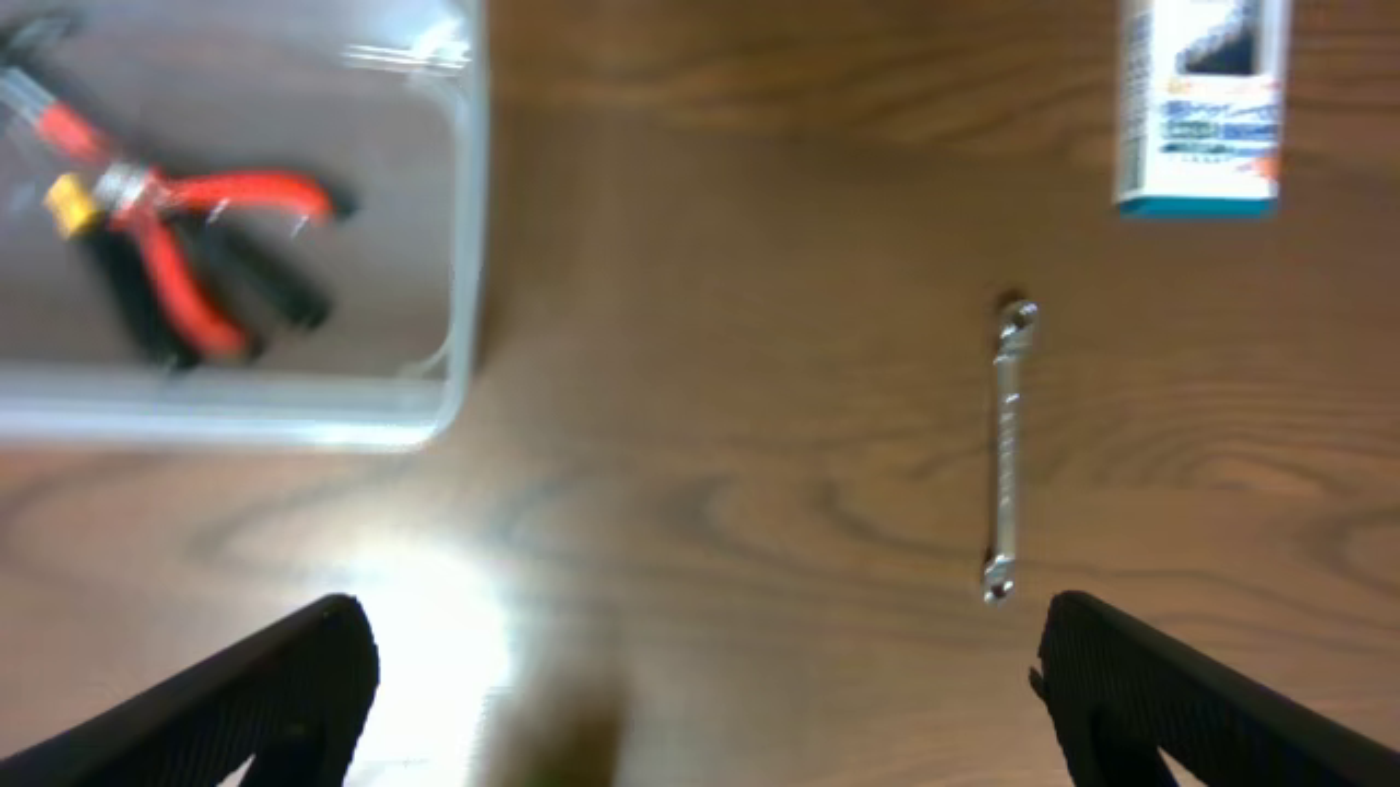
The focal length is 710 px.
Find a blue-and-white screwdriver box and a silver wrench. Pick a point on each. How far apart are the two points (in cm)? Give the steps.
Blue-and-white screwdriver box: pixel (1204, 44), depth ≈ 36.8 cm
Silver wrench: pixel (1018, 315), depth ≈ 38.6 cm
Gap across the image ≈ 16.7 cm
Depth gap = 38.6 - 36.8 = 1.8 cm
Total distance = √(gap across the image² + depth gap²) = √(16.7² + 1.8²) = 16.8 cm
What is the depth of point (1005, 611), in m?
0.399
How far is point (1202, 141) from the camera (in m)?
0.371
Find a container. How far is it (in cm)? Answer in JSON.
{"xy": [329, 86], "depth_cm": 33.6}
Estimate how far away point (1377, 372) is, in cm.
42.0
